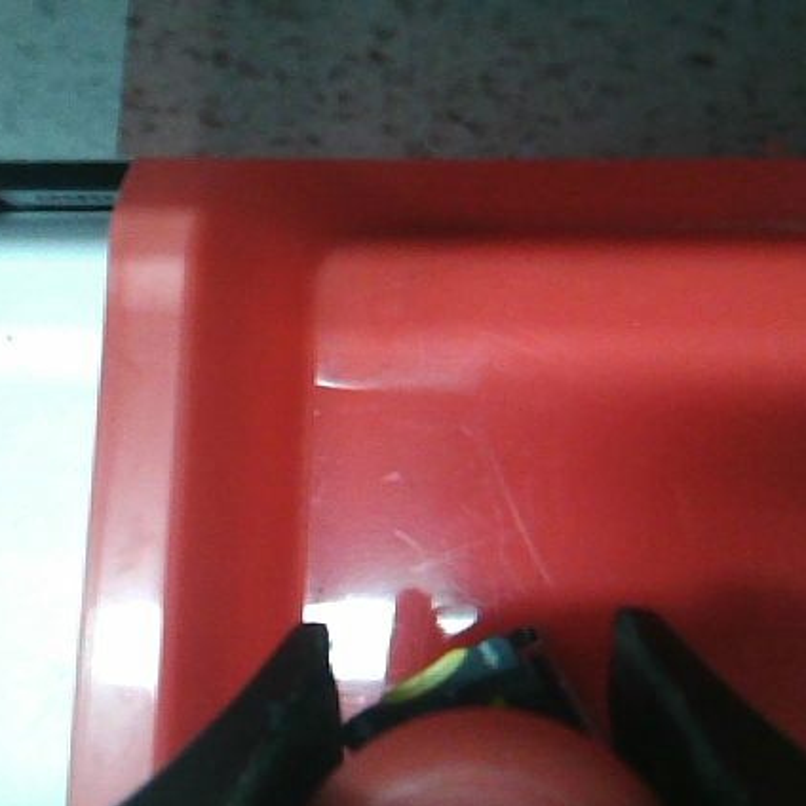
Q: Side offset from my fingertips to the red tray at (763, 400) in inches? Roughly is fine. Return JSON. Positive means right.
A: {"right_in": 2}
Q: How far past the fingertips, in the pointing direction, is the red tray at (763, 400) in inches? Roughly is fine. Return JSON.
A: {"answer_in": 2}
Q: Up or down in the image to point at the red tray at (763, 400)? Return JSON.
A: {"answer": "up"}
